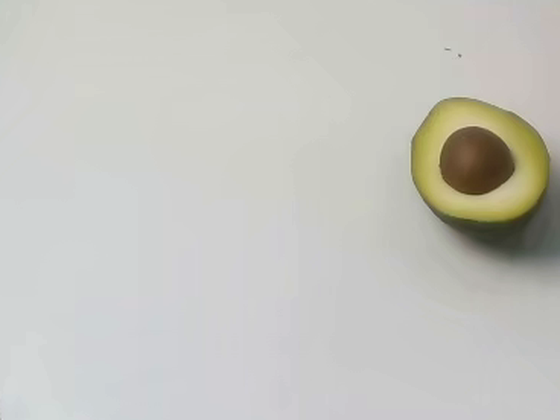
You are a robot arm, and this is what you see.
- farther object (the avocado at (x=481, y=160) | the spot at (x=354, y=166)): The spot at (x=354, y=166).
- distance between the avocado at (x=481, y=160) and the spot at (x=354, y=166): 0.081 m.
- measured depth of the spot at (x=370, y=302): 0.423 m.
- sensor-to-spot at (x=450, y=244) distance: 0.442 m.
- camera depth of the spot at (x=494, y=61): 0.522 m.
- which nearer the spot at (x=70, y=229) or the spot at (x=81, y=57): The spot at (x=70, y=229).
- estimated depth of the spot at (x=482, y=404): 0.394 m.
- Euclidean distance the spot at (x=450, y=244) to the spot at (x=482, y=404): 0.081 m.
